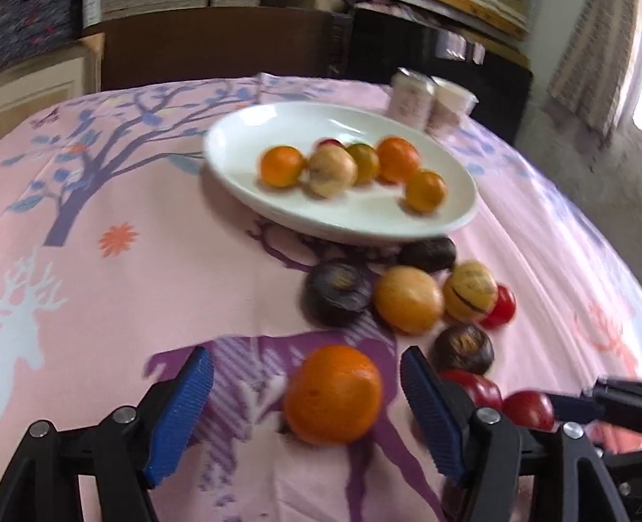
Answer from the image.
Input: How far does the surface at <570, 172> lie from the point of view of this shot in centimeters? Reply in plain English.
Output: 115.3 cm, roughly.
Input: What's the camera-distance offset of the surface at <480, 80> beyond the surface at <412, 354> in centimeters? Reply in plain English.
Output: Just about 98.1 cm.
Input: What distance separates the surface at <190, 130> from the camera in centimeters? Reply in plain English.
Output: Roughly 33.4 cm from the viewpoint.
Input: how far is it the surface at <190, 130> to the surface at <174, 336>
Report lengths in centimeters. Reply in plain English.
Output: Straight line: 27.5 cm.
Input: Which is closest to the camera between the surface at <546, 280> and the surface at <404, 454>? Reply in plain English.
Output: Should be the surface at <404, 454>.
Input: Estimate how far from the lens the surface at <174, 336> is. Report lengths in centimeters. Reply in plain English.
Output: It's roughly 15.9 cm from the lens.
